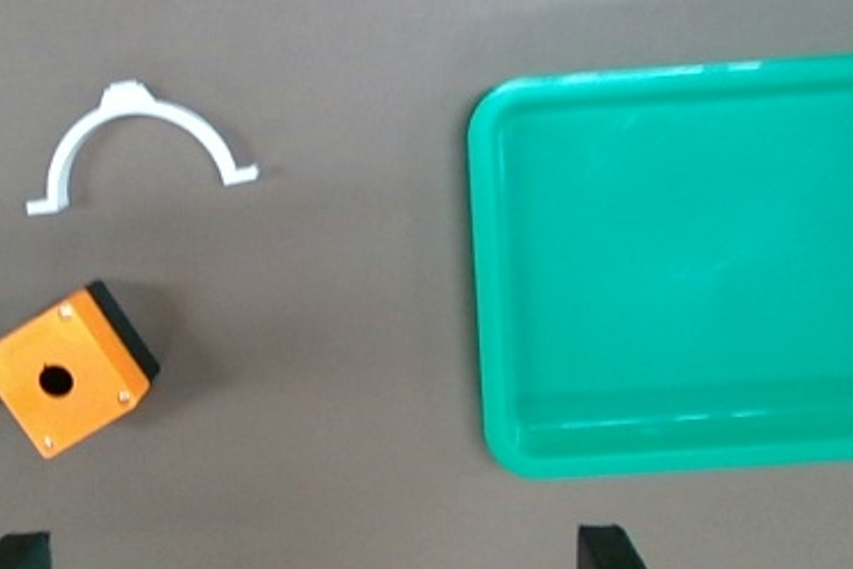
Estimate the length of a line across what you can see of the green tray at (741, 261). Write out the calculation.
Physical size ≈ 26.4 cm
Opposite edges: (732, 62), (759, 465)
Apparent size = √((759 - 732)² + (465 - 62)²) = 404 px
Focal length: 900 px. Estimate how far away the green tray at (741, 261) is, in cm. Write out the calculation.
Distance = focal length × physical size / apparent size = 900 × 26.4 / 404 = 58.8 cm
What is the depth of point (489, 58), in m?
0.569
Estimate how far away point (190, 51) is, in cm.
57.2
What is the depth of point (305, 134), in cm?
58.0
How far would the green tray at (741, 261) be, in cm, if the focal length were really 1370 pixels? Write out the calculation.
Distance = focal length × physical size / apparent size = 1370 × 26.4 / 404 = 89.5 cm
